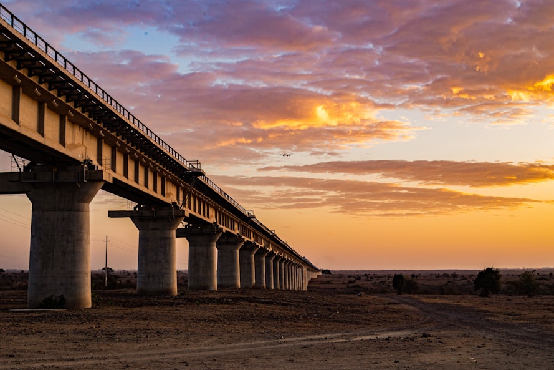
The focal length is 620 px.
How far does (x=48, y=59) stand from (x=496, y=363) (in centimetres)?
1947

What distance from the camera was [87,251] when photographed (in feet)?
107

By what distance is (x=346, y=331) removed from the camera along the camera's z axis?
2661 centimetres

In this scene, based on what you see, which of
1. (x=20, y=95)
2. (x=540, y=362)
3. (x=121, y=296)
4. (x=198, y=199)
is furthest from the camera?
(x=198, y=199)

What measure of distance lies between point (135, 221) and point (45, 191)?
20.0 meters

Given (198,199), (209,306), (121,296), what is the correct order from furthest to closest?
(198,199) → (121,296) → (209,306)

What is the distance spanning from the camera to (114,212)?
52.8m

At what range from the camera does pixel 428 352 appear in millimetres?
18858

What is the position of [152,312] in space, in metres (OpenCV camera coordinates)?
(-6.39, 6.56, 32.17)

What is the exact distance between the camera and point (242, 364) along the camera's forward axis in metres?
16.0

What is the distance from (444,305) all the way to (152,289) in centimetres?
2517

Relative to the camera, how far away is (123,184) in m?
38.2

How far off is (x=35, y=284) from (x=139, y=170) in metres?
12.0

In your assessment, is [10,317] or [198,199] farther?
[198,199]

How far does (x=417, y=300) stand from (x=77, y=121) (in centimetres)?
4736

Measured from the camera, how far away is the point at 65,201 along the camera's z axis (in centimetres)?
3211

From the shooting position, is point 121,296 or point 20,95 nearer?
point 20,95

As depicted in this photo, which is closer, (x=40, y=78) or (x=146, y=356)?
(x=146, y=356)

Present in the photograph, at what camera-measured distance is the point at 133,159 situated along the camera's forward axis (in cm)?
4034

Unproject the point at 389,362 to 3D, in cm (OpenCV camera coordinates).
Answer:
(296, 464, 1634)

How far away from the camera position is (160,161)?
45.6 meters

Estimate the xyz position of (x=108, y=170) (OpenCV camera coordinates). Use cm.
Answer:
(-941, -80, 3494)

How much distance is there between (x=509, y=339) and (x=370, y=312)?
57.7ft
